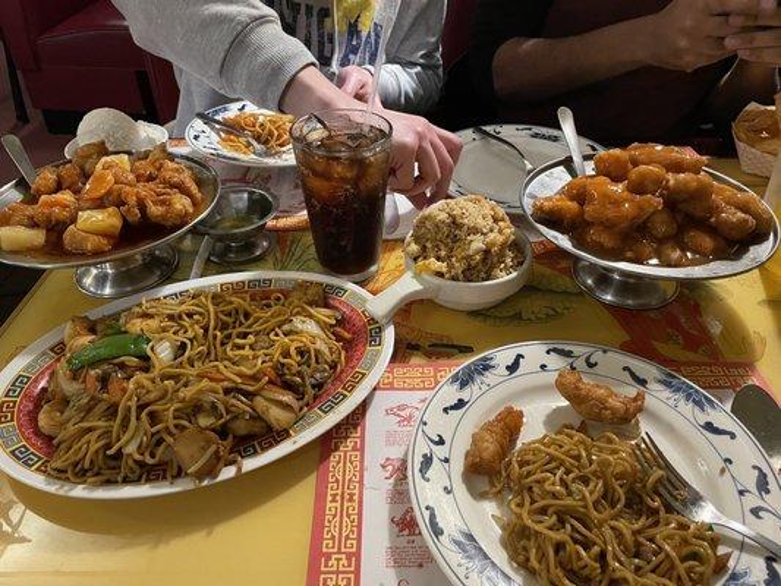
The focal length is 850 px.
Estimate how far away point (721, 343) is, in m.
0.77
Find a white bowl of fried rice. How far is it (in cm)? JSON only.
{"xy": [459, 258], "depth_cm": 78.4}
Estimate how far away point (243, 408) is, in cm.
66.9
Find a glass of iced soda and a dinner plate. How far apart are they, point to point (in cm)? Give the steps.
Glass of iced soda: at (345, 186), depth ≈ 78.9 cm
Dinner plate: at (506, 163), depth ≈ 98.6 cm
Gap across the image ≈ 18.4 cm
Depth gap = 98.6 - 78.9 = 19.7 cm
Straight-line distance = √(gap across the image² + depth gap²) = √(18.4² + 19.7²) = 27.0 cm
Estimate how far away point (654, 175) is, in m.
0.78
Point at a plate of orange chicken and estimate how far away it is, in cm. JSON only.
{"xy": [654, 214], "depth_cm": 77.4}
